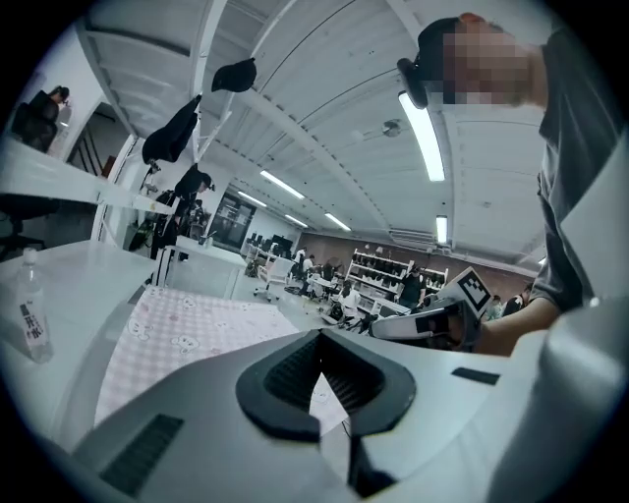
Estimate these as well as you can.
[INFO] distance from camera to pixel (219,221): 3.84m
[INFO] pixel (381,283) to pixel (219,221) dist: 4.88m
[INFO] pixel (239,265) distance to camera: 1.38m
[INFO] camera depth of pixel (184,186): 0.78m
